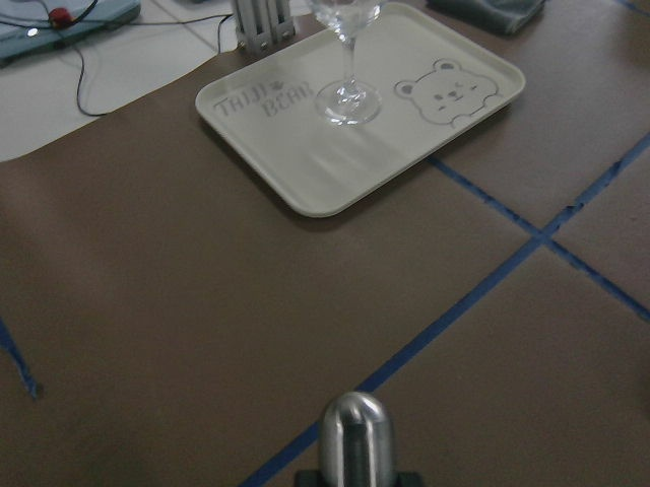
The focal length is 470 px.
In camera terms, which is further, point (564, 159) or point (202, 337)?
point (564, 159)

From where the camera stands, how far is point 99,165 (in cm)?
46.6

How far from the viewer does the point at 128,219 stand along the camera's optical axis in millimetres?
429

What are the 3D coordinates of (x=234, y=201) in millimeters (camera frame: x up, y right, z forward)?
(42, -85, 438)

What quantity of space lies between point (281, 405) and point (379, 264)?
140 millimetres

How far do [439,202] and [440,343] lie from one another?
137 mm

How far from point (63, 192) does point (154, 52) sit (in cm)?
36.5

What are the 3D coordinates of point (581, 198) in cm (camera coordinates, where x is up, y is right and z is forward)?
(4.4, 23.6, 43.5)

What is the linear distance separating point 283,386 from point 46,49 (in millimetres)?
692

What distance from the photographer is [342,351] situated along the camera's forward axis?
0.359 m

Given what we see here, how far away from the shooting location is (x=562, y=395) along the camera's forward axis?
1.116ft

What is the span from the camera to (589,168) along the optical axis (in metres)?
0.453

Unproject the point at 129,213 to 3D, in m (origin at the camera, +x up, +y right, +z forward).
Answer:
(0.030, -0.180, 0.433)

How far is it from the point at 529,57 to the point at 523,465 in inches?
17.57

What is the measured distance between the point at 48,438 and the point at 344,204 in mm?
290

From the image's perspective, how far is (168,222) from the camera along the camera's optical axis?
427 mm

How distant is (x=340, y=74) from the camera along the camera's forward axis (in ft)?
1.746

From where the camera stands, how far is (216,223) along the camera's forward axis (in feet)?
1.394

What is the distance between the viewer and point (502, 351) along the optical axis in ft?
1.176

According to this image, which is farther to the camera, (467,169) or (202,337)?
(467,169)

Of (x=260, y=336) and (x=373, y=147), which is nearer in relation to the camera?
(x=260, y=336)

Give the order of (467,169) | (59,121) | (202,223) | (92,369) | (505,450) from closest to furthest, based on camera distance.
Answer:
(505,450) < (92,369) < (202,223) < (467,169) < (59,121)

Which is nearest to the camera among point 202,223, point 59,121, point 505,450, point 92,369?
point 505,450
